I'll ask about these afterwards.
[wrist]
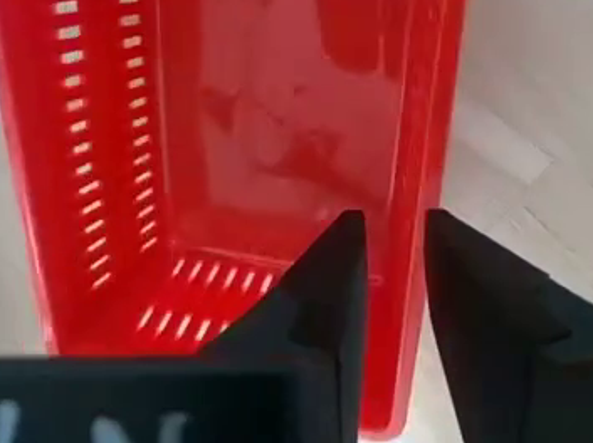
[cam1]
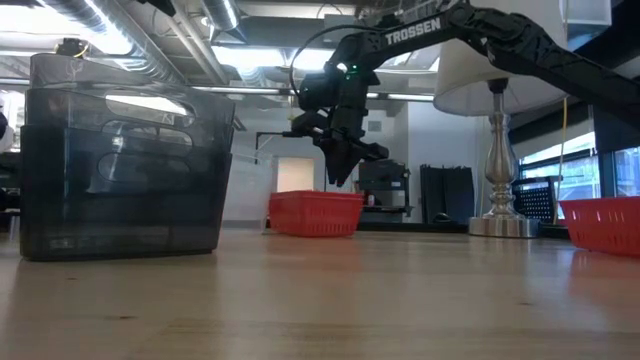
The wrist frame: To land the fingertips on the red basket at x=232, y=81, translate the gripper 5.0 centimetres to the left, 1.0 centimetres up and 9.0 centimetres forward.
